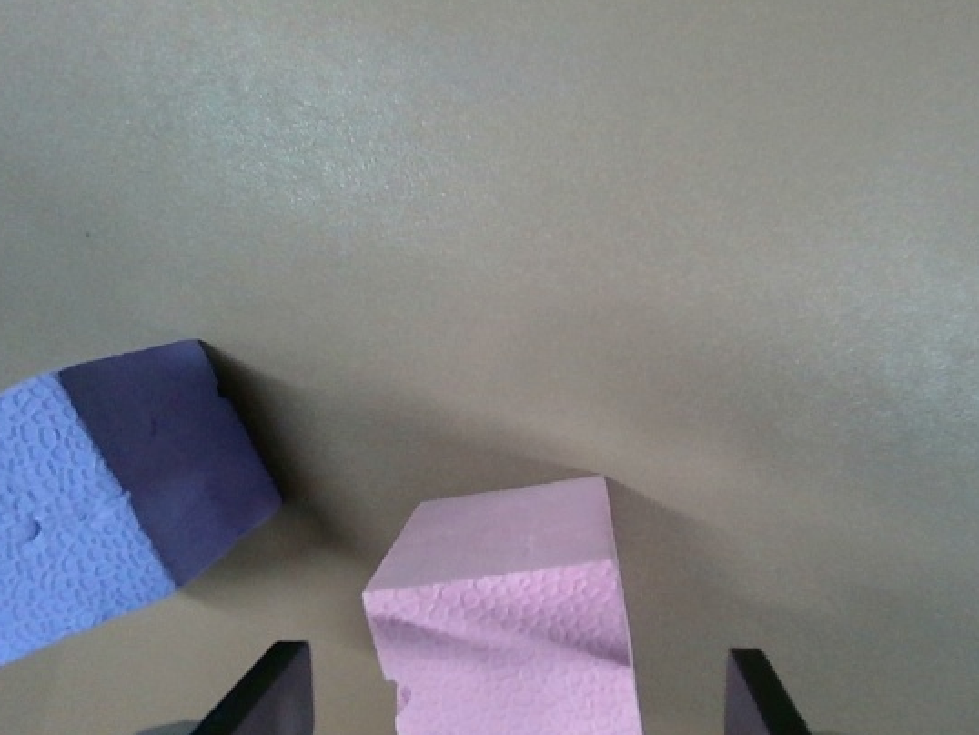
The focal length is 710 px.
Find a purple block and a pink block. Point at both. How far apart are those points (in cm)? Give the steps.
Purple block: pixel (106, 512), depth: about 16.4 cm
Pink block: pixel (514, 648), depth: about 16.5 cm
Difference in the image plane: about 10.1 cm
Depth difference = 16.5 - 16.4 = 0.1 cm
Total distance = sqrt(difference in the image plane^2 + depth difference^2) = sqrt(10.1^2 + 0.1^2) = 10.1 cm
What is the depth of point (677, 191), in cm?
20.0
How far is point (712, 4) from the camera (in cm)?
19.0
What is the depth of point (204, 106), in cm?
20.1
